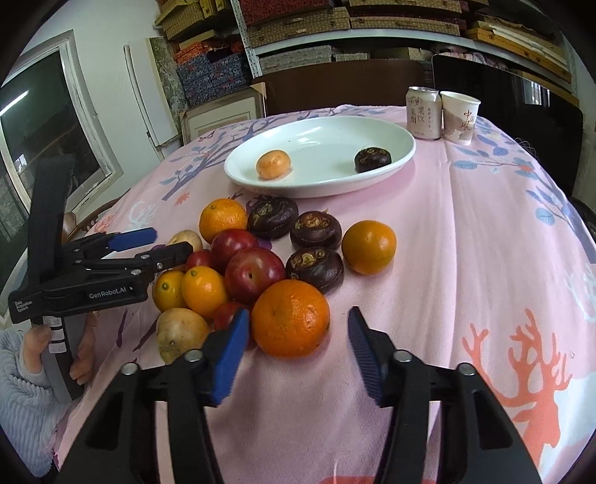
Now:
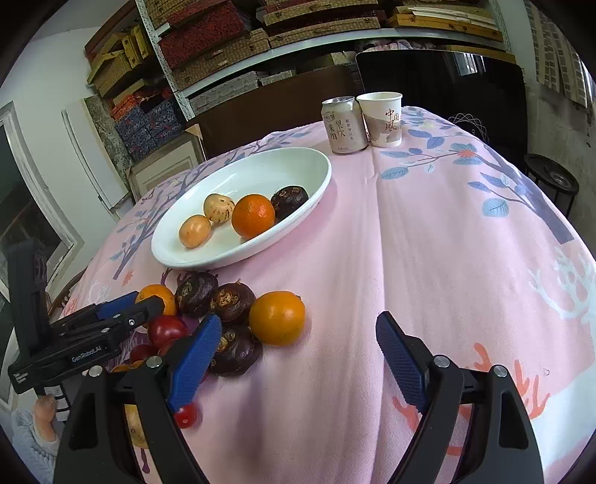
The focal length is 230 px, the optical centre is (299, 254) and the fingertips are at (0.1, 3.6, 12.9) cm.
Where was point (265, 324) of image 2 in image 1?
[363, 244]
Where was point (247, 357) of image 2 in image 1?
[335, 276]
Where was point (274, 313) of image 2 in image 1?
[371, 238]
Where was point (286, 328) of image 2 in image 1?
[381, 254]
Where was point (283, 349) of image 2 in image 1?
[366, 278]
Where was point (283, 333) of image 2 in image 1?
[377, 258]
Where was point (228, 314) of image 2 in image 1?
[315, 235]
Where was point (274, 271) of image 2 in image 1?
[357, 213]
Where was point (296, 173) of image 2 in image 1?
[380, 139]
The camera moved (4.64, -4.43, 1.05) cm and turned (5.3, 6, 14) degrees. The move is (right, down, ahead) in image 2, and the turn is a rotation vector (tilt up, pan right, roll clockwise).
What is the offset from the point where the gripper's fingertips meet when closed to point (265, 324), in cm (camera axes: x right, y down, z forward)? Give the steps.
Match in image 1: (363, 244)
Lens distortion: small
With the camera's turn undone = (363, 244) rotated by (-5.3, -6, -14) degrees = (336, 253)
Parallax in x = 336 - 265 = 71 px
Pixels from centre = 336 - 299 = 37 px
Depth = (focal length * move right - pixels from centre * move ahead) / parallax = (230 * 4.64 - 37 * 1.05) / 71 = (1067.2 - 38.85) / 71 = 1028.35 / 71 = 14.5 cm
Right of the camera: about -2.2 cm
Down from the camera: about 4.6 cm
From the fingertips = (right, down, depth) - fingertips = (-2.2, 4.6, 14.5) - (0.1, 3.6, 12.9) = (-2.3, 1.0, 1.6) cm
Would the fingertips close on that exact spot? maybe
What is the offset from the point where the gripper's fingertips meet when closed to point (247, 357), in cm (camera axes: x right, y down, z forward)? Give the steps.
Match in image 1: (335, 276)
Lens distortion: small
With the camera's turn undone = (335, 276) rotated by (-5.3, -6, -14) degrees = (318, 291)
Parallax in x = 318 - 247 = 71 px
Pixels from centre = 318 - 299 = 19 px
Depth = (focal length * move right - pixels from centre * move ahead) / parallax = (230 * 4.64 - 19 * 1.05) / 71 = (1067.2 - 19.95) / 71 = 1047.25 / 71 = 14.8 cm
Right of the camera: about -3.7 cm
Down from the camera: about 7.3 cm
From the fingertips = (right, down, depth) - fingertips = (-3.7, 7.3, 14.8) - (0.1, 3.6, 12.9) = (-3.8, 3.7, 1.9) cm
Would the fingertips close on that exact spot? no
